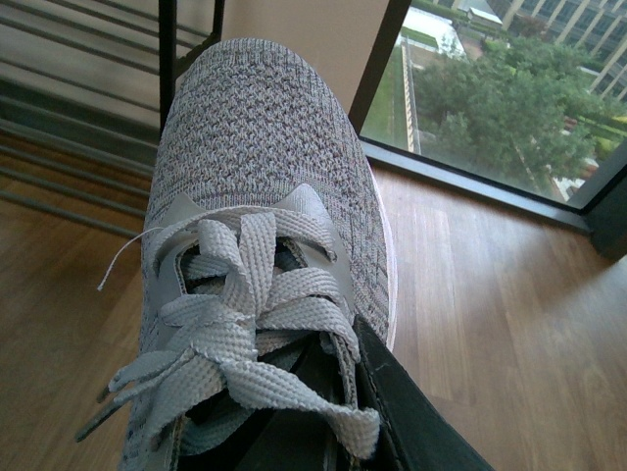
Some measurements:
**Question:** distance from camera to the spot at 200,100, in inches?
**Answer:** approximately 5.8 inches

**Question:** distance from camera to the laced shoe at pixel 255,147, in inches?
**Answer:** approximately 5.0 inches

**Question:** distance from camera to the spot at 180,163, in inches?
**Answer:** approximately 5.2 inches

**Question:** distance from camera to the spot at 158,182, in inches?
**Answer:** approximately 5.4 inches

**Question:** distance from camera to the spot at 385,54, in inches?
**Answer:** approximately 21.0 inches

